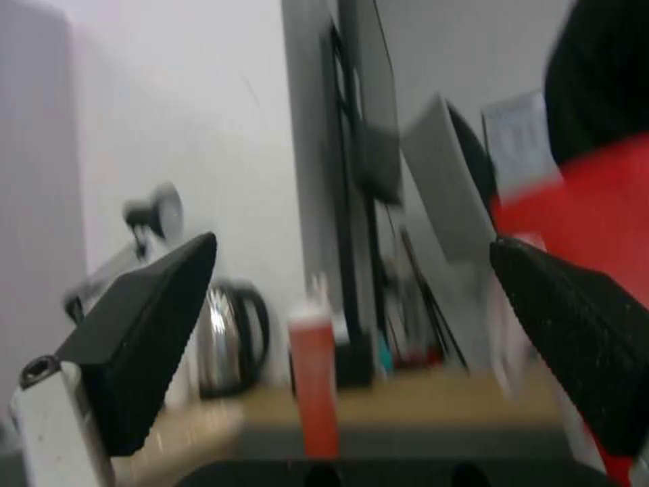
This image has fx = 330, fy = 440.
The takeout bag at [595, 210] is how far from the camera?
approximately 262 mm
What is the distance between the camera and the surface at [525, 124]?
approximately 2561 mm
Is the distance from the camera to the surface at [198, 345] smaller than the distance from the camera to the red lidded drink cup at [313, 385]? Answer yes or no.
no
Which one is farther, camera-wise: the surface at [420, 216] or the surface at [137, 176]?
the surface at [420, 216]
What's the distance from my viewpoint to the surface at [218, 38]?
approximately 970 mm
